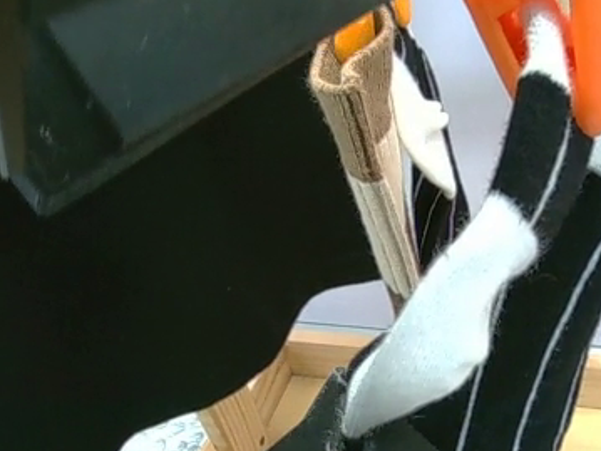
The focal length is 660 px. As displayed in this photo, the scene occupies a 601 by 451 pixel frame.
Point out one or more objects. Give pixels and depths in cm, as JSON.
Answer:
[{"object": "navy sock", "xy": [546, 326], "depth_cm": 10.9}]

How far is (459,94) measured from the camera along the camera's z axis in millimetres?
482

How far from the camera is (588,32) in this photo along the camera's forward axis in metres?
0.092

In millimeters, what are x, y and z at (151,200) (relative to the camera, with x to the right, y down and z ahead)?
(-66, -11, 305)

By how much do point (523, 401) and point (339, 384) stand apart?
36mm

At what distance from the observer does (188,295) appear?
335mm

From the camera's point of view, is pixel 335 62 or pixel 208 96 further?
pixel 335 62

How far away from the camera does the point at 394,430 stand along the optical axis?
101 mm

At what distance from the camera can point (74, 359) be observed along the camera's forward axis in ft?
0.987

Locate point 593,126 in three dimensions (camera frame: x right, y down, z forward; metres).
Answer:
(0.042, -0.014, 0.094)

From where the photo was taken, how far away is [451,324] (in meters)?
0.092

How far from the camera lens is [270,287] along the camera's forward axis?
37.5 cm

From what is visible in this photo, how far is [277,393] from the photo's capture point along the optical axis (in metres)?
0.580

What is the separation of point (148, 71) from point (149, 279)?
0.765 feet

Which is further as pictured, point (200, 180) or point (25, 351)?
point (200, 180)

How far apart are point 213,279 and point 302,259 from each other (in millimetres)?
70

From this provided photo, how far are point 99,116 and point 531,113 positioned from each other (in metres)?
0.059

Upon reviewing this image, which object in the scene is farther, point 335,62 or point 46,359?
point 46,359
